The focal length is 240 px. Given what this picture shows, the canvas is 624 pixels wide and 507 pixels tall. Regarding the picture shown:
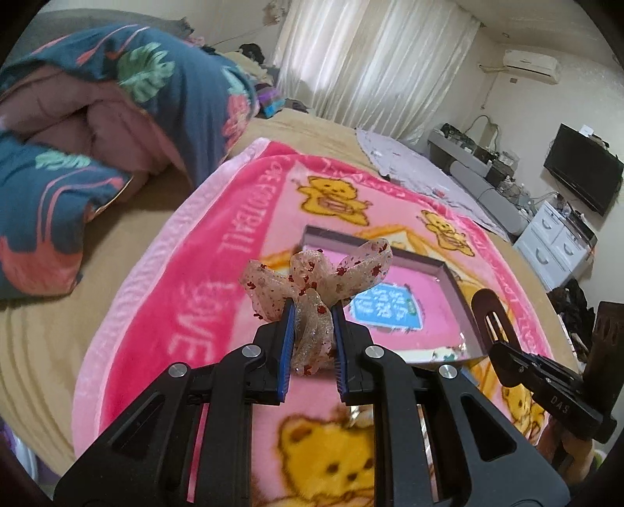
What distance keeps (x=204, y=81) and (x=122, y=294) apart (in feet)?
1.147

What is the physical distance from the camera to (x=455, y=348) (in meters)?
0.316

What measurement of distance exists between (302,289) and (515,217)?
2.090m

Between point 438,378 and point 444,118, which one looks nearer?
point 438,378

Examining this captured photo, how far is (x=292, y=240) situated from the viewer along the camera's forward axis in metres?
0.408

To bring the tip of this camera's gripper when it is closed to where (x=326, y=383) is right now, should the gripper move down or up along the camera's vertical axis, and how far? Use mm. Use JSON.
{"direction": "down", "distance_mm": 111}

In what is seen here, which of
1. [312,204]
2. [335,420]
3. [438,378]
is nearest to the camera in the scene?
[438,378]

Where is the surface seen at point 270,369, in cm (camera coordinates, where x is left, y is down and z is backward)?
(1.3, 3.9, -7.0)

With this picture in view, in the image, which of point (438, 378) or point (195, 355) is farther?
point (195, 355)

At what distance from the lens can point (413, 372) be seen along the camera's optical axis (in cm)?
6.7

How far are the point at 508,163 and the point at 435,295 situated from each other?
233.8cm

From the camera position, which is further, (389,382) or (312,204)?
(312,204)

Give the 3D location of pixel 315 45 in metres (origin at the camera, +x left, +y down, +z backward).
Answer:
(-0.044, -2.159, -1.875)

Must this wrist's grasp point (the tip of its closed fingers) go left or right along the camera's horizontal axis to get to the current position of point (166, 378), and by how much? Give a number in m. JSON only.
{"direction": "left", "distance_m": 0.045}

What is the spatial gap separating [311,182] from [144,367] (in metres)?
0.540

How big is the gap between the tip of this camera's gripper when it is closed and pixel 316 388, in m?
0.146

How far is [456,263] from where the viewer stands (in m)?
0.536

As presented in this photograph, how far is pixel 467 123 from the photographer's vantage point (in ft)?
7.738

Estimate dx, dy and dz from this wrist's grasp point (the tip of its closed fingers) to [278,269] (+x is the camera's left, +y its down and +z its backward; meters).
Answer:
(0.047, -0.005, -0.216)

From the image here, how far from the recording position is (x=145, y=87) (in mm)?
219

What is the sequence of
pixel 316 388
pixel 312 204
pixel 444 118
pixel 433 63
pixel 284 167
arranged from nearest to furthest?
1. pixel 316 388
2. pixel 312 204
3. pixel 284 167
4. pixel 433 63
5. pixel 444 118

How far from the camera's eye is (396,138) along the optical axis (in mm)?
2570

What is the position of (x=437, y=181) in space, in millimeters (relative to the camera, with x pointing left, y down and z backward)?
(-703, -373, -1167)

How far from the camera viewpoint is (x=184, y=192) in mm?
436

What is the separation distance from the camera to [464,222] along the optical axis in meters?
0.812

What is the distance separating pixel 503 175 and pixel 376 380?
2.623 m

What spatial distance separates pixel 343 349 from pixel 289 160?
61.7cm
